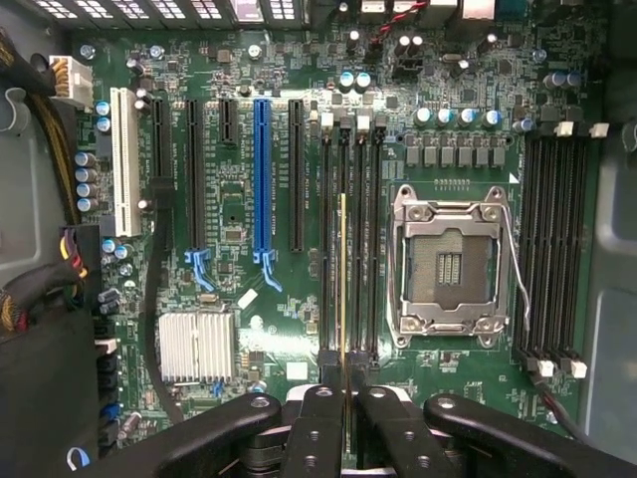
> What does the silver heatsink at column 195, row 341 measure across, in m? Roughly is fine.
Approx. 0.05m
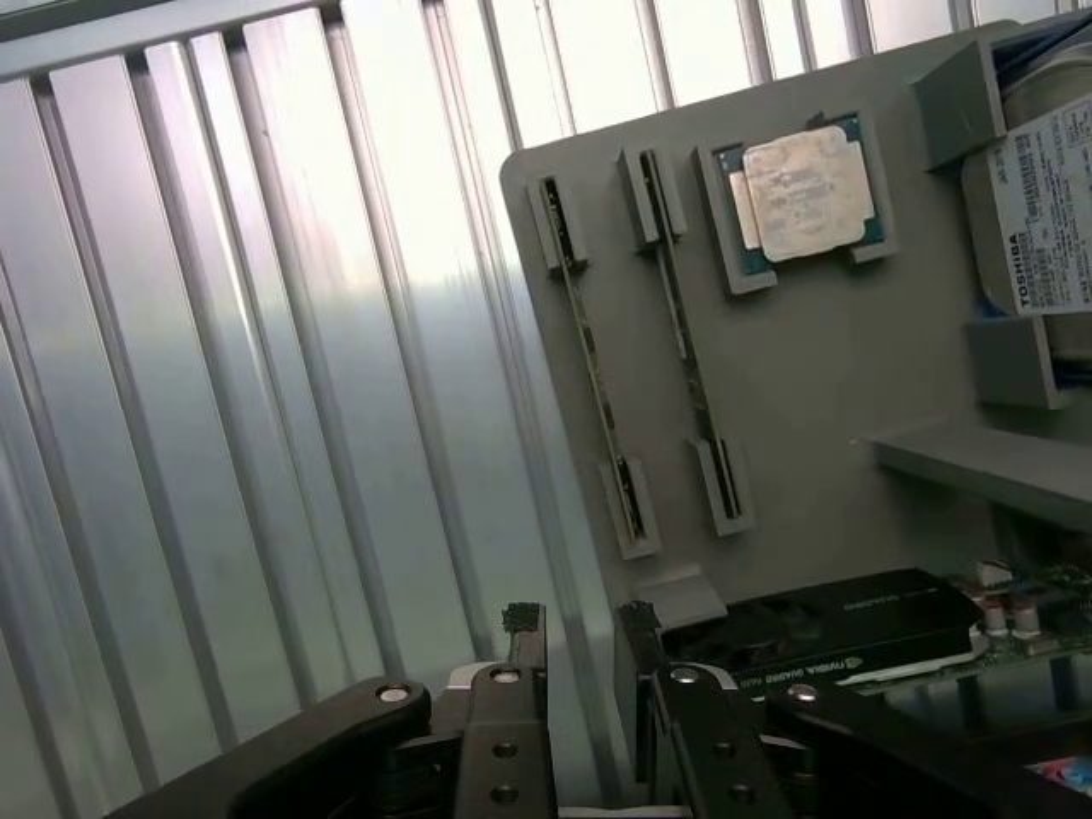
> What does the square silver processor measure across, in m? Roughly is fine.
Approx. 0.04m
